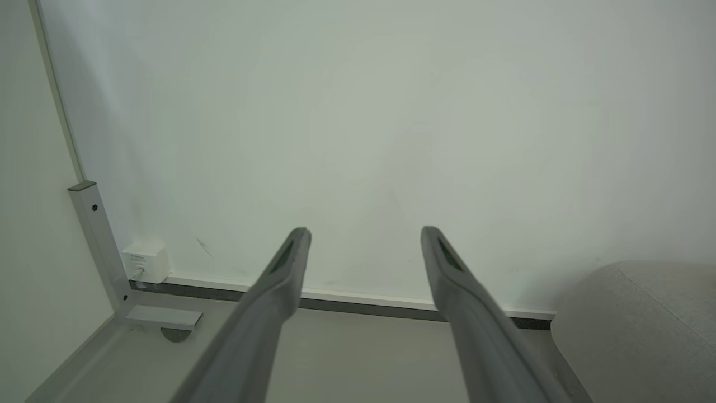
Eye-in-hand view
depth of the point at (641, 337): 0.430 m
distance between the point at (636, 203) and the point at (629, 205): 0.017 m
the point at (177, 42) depth estimate: 0.505 m
spatial distance the point at (641, 337) to the point at (155, 231): 1.033 m
farther object (the point at (590, 93) | the point at (629, 205)): the point at (629, 205)
the point at (113, 65) vs the point at (636, 203) farther: the point at (636, 203)
direct distance the point at (177, 42)–the point at (590, 93): 0.811 m
